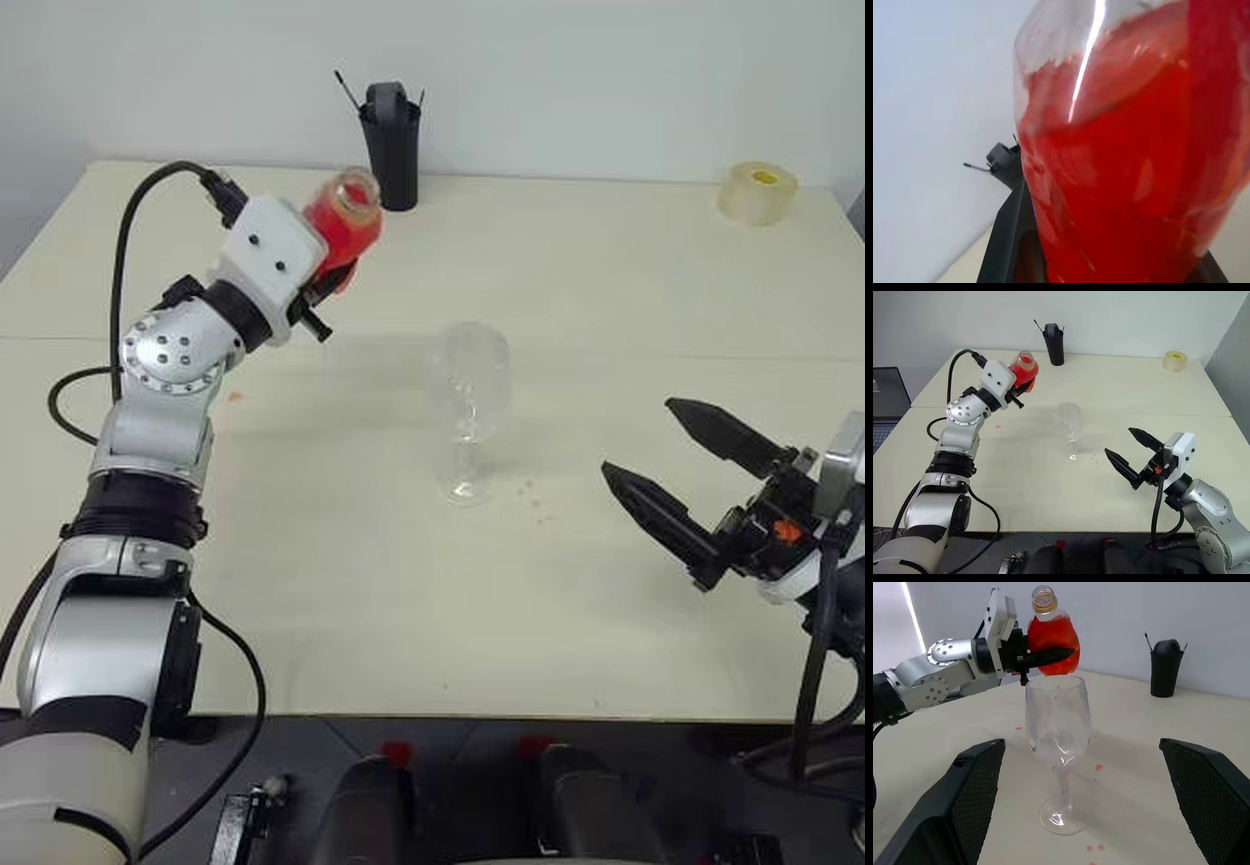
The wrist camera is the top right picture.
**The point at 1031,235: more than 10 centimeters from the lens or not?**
No

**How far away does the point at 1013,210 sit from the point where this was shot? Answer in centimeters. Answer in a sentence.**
From where the picture was taken, the point at 1013,210 is about 6.7 centimeters away.

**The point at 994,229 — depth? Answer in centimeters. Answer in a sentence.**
The camera sees the point at 994,229 at a depth of 6.7 centimeters.

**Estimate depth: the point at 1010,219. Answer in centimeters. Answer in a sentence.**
The point at 1010,219 sits 6.6 centimeters from the camera.

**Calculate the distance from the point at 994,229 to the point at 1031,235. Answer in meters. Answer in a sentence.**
The distance separating the point at 994,229 and the point at 1031,235 is roughly 0.011 meters.

